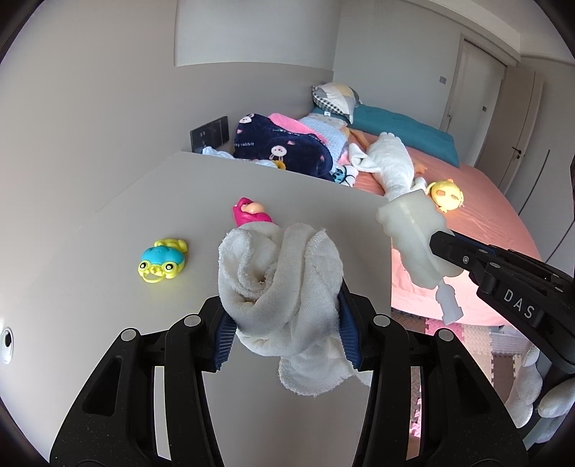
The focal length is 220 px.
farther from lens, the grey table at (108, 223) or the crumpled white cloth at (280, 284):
grey table
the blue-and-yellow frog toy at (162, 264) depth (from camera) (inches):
8.3
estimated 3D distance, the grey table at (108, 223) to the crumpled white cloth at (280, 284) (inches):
14.0
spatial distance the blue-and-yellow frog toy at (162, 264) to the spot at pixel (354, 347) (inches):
8.4
